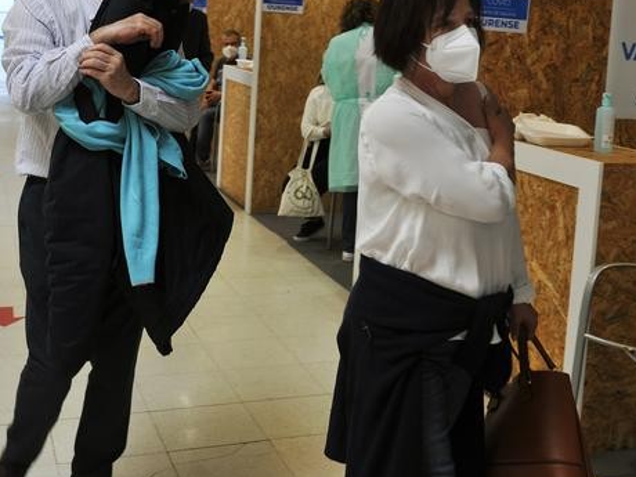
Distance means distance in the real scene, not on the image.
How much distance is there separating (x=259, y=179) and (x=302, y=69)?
2.78ft

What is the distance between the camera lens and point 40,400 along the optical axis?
2260 mm

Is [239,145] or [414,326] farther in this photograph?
[239,145]

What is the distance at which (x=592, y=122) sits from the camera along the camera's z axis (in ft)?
12.8

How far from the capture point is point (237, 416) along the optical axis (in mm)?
3272

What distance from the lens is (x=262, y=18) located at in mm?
6590

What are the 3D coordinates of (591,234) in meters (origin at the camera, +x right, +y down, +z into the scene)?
(0.85, -0.01, 3.00)

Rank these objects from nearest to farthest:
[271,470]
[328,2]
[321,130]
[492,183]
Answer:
1. [492,183]
2. [271,470]
3. [321,130]
4. [328,2]

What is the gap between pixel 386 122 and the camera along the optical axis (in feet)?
5.92

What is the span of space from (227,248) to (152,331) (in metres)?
3.62

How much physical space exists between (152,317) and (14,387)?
1.47 meters

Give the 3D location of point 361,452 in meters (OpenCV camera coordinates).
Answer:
(0.09, 0.44, 1.96)

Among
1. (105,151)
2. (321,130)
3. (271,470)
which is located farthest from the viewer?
(321,130)

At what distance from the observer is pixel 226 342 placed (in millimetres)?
4035

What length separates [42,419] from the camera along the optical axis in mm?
2284

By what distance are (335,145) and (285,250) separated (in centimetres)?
77

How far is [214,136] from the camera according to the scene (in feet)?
29.8

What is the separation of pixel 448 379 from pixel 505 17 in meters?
2.11

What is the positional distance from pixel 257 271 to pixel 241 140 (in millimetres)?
2124

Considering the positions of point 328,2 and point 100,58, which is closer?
point 100,58

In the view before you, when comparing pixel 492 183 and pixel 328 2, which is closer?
pixel 492 183

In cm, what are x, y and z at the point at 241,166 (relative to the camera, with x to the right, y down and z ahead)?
(-59, -55, 721)

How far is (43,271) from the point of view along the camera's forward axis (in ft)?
7.29
